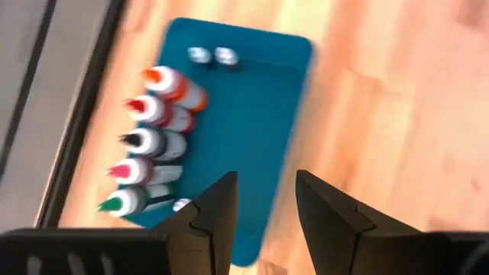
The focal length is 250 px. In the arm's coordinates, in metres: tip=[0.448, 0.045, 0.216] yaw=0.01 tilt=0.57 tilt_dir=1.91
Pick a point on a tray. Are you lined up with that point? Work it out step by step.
Tray: pixel (238, 140)
Going straight down, the gripper lands at: (289, 185)
Offset right in the image ≈ -0.065 m
Offset up in the image ≈ 0.061 m
Image right, in the arm's axes = (cos(yaw), sin(yaw)) = (cos(0.01), sin(0.01)) = (1.000, 0.010)
Image up, in the arm's axes = (-sin(yaw), cos(yaw)) = (-0.010, 1.000)
Move = offset right × image right + offset up × image up = -0.065 × (1.000, 0.010) + 0.061 × (-0.010, 1.000) = (-0.066, 0.060) m
New position = tip + move = (0.448, 0.045) + (-0.066, 0.060) = (0.382, 0.105) m
Distance to move = √((-0.066)² + 0.060²) = 0.089 m
Lined up (within 0.02 m)? 0.089 ≥ 0.02, so no
